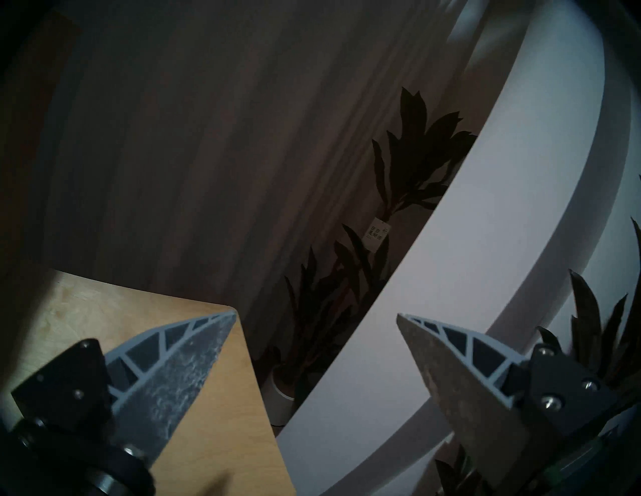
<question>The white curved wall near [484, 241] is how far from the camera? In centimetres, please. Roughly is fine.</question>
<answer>I'd say 38 centimetres.</answer>
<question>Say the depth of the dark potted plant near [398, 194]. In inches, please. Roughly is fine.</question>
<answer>That's 36 inches.</answer>
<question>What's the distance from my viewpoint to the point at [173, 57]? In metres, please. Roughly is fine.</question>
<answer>0.66 metres.</answer>
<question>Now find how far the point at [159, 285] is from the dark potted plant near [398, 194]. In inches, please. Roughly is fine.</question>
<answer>It's about 41 inches.</answer>
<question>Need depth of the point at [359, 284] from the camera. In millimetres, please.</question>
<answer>The camera is 974 millimetres from the point at [359, 284].</answer>
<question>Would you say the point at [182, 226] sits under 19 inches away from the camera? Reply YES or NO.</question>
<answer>NO.</answer>
